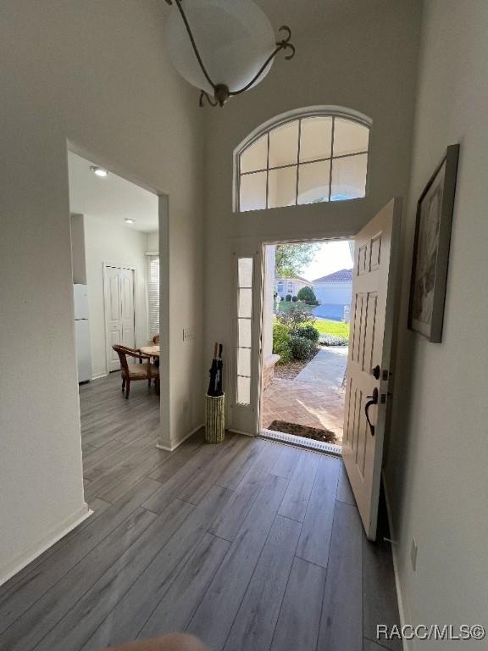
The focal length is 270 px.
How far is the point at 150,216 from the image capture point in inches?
189

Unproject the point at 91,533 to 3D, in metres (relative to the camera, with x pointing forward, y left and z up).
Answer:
(1.70, 0.95, -1.30)

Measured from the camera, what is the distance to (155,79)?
2152 mm

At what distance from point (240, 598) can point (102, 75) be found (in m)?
3.10

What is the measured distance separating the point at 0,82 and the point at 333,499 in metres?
3.12

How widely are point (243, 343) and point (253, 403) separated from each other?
636 mm

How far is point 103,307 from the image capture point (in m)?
5.14

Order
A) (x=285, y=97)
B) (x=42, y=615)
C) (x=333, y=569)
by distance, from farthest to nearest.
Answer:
(x=285, y=97), (x=333, y=569), (x=42, y=615)

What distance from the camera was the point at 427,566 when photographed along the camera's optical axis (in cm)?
103

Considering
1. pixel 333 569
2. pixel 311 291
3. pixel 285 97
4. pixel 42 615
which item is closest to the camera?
pixel 42 615

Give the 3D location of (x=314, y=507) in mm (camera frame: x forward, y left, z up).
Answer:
(1952, -506, -1300)

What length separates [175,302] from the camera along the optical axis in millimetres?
2543

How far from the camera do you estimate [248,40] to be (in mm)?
893

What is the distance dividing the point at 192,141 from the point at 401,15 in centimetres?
183

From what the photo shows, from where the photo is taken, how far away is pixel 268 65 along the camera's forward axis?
3.30 feet

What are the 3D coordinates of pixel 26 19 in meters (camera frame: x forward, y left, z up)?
(1.35, 1.08, 1.52)

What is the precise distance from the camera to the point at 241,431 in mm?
2947

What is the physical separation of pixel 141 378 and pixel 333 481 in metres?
2.91

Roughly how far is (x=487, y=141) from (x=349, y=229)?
5.08 ft

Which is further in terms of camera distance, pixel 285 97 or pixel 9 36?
pixel 285 97

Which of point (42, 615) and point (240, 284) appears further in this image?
point (240, 284)

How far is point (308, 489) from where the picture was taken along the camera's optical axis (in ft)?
6.97

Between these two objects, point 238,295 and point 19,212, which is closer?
point 19,212
